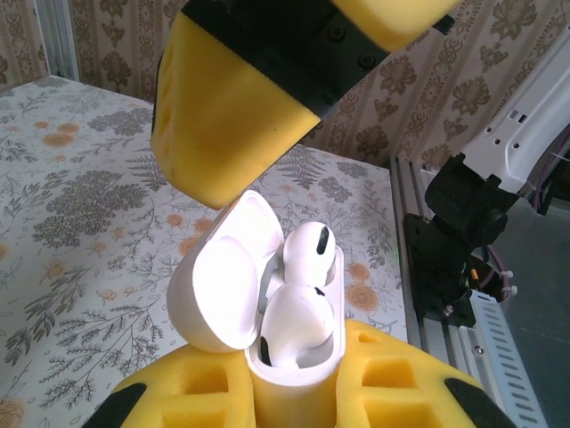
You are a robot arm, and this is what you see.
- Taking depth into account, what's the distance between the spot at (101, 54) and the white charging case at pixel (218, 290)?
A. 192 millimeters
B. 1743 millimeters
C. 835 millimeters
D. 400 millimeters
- C.
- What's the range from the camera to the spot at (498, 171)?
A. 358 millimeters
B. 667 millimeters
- A.
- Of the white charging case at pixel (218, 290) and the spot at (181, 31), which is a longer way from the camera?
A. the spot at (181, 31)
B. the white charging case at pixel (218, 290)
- A.
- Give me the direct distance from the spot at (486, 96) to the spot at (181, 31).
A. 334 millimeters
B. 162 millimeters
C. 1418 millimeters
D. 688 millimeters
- D.
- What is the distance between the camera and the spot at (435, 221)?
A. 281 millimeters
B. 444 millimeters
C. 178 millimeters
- B.
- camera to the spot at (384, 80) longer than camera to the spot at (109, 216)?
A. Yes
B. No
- A.
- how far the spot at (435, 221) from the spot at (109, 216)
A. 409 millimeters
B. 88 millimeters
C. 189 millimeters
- A.
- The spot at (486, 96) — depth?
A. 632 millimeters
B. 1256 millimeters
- A.
